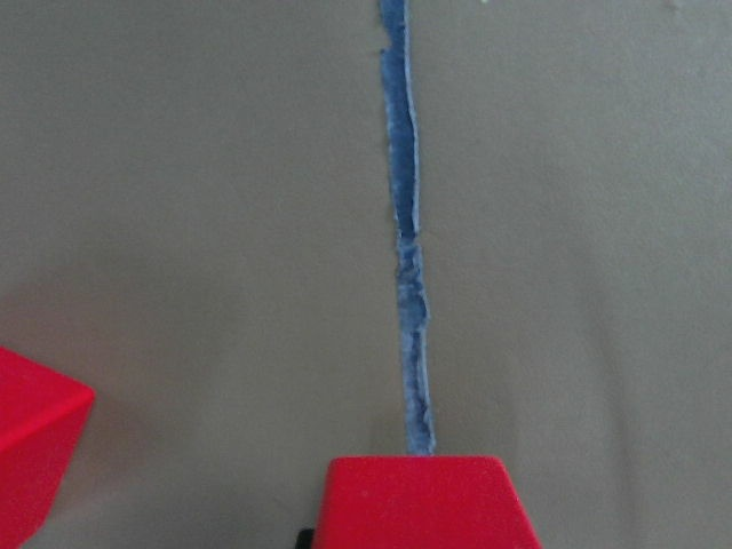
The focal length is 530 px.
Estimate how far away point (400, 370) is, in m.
0.16
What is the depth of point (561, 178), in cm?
15.7
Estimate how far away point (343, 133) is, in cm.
15.7
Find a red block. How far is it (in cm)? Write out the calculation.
Position in the image: (382, 502)
Opposite edges: (323, 502), (519, 502)
Apparent size = 519 − 323 = 196 px
True size ≈ 4.2 cm
Depth = focal length × true size ÷ apparent size = 530 × 4.2 ÷ 196 = 11.4 cm
